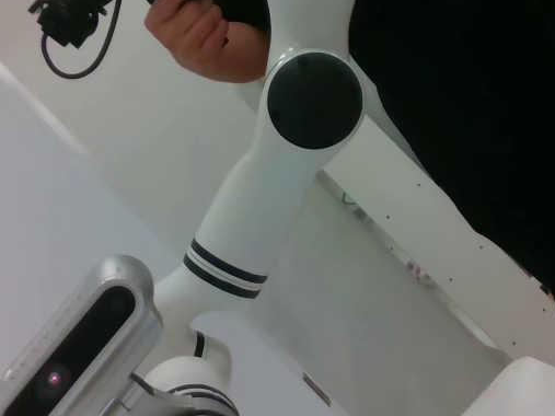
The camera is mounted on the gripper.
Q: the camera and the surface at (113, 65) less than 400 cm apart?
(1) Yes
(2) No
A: 1
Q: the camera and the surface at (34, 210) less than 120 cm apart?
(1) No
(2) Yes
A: 2
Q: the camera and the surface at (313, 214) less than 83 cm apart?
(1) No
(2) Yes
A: 1
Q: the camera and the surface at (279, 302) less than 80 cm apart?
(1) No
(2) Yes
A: 1
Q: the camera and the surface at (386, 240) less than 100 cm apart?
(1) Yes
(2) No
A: 2
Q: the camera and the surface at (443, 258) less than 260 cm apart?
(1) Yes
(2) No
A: 1
